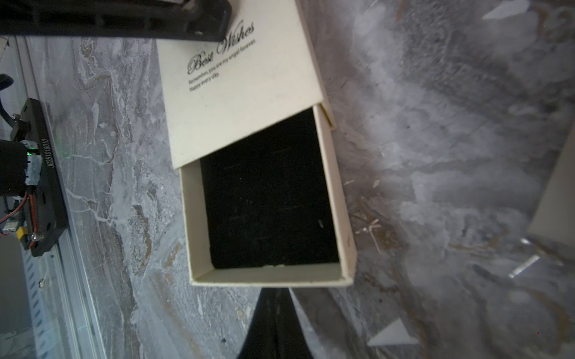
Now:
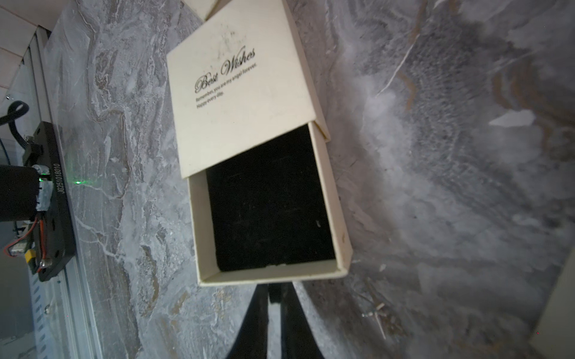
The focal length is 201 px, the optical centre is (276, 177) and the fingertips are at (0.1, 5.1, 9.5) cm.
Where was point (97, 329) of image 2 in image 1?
[92, 296]
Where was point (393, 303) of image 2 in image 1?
[388, 217]
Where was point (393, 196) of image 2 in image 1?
[385, 109]
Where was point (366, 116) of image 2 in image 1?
[356, 34]
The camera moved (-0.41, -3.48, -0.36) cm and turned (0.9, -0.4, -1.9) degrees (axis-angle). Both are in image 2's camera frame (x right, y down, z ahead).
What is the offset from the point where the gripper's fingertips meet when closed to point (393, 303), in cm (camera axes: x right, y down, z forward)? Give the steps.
Match in image 1: (388, 217)
Lens distortion: small
Without the rotation = (388, 217) rotated by (-0.9, 0.4, 1.9) degrees = (389, 224)
Parallax in y = 224 − 303 = -79 px
Pixels from centre = 224 − 177 = 47 px
Depth = (focal length × move down − pixels from centre × move ahead) / parallax = (201 × (-3.48) − 47 × (-0.36)) / (-79) = (-699.48 − (-16.92)) / (-79) = -682.56 / (-79) = 8.6 cm
Right of the camera ≈ 5.1 cm
Down from the camera ≈ 5.1 cm
Offset = (right, down, depth) − fingertips = (5.1, 5.1, 8.6) − (0.1, 5.1, 9.5) = (5.0, 0.0, -0.9) cm
If I closed now, would that point be between the fingertips? no
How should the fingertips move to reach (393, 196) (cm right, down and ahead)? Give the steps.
Match in image 1: (385, 109)
Lens distortion: small
Without the rotation = (385, 109) rotated by (-0.9, 0.4, 1.9) degrees = (388, 116)
Parallax in y = 116 − 196 = -80 px
Pixels from centre = 116 − 177 = -61 px
Depth = (focal length × move down − pixels from centre × move ahead) / parallax = (201 × (-3.48) − (-61) × (-0.36)) / (-80) = (-699.48 − 21.96) / (-80) = -721.44 / (-80) = 9.0 cm
Right of the camera = (x − centre x) × depth / focal length = (393 − 276) × 9.0 / 201 = 5.2 cm
Down from the camera = (y − centre y) × depth / focal length = (196 − 177) × 9.0 / 201 = 0.9 cm
Offset = (right, down, depth) − fingertips = (5.2, 0.9, 9.0) − (0.1, 5.1, 9.5) = (5.1, -4.2, -0.5) cm
If I closed now, would that point be between the fingertips? no
